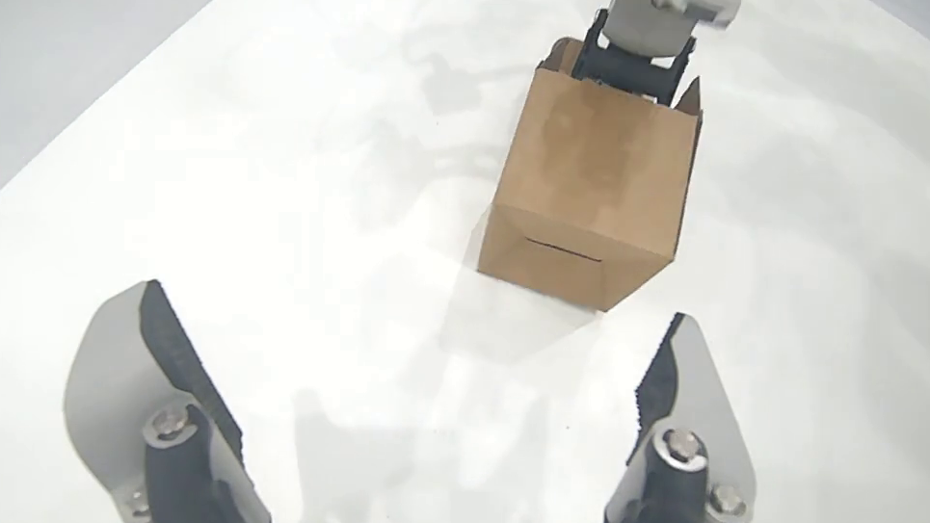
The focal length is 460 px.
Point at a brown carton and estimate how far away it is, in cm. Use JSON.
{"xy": [585, 216], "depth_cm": 20.5}
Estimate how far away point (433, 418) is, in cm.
24.0
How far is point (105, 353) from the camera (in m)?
0.080
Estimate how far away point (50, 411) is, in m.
0.216
